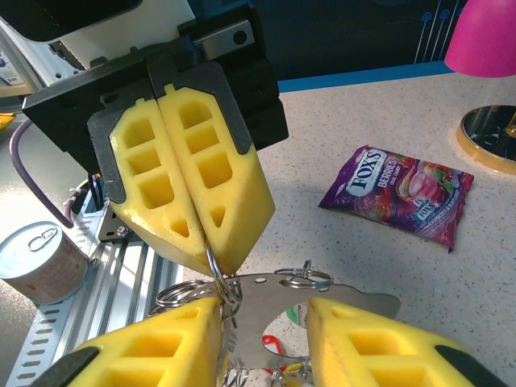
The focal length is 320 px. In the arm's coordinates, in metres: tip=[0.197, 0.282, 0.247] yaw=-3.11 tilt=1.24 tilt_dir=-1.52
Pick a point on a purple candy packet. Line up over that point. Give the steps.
Purple candy packet: pixel (414, 195)
Going straight down, the gripper lands: below the picture
Error right in the picture ~ 0.176 m
Error up in the picture ~ 0.234 m
Picture right, in the arm's axes = (cos(yaw), sin(yaw)) = (cos(-3.11), sin(-3.11)) = (-1.000, -0.032)
Picture up, in the arm's axes = (-sin(yaw), cos(yaw)) = (0.032, -1.000)
Move = error right * picture right + error up * picture up = 0.176 * (-1.000, -0.032) + 0.234 * (0.032, -1.000) = (-0.169, -0.240) m
New position = tip + move = (0.197, 0.282) + (-0.169, -0.240) = (0.028, 0.042) m
Length of the move = sqrt((-0.169)**2 + (-0.240)**2) = 0.294 m
Lined up before moving (within 0.02 m)? 0.294 >= 0.02, so no
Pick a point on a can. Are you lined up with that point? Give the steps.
Can: pixel (42, 264)
Going straight down, the gripper lands: below the picture
Error right in the picture ~ -0.240 m
Error up in the picture ~ 0.137 m
Picture right, in the arm's axes = (cos(yaw), sin(yaw)) = (cos(-3.11), sin(-3.11)) = (-1.000, -0.032)
Picture up, in the arm's axes = (-sin(yaw), cos(yaw)) = (0.032, -1.000)
Move = error right * picture right + error up * picture up = -0.240 * (-1.000, -0.032) + 0.137 * (0.032, -1.000) = (0.244, -0.129) m
New position = tip + move = (0.197, 0.282) + (0.244, -0.129) = (0.441, 0.153) m
Length of the move = sqrt(0.244**2 + (-0.129)**2) = 0.276 m
Lined up (within 0.02 m)? 0.276 >= 0.02, so no
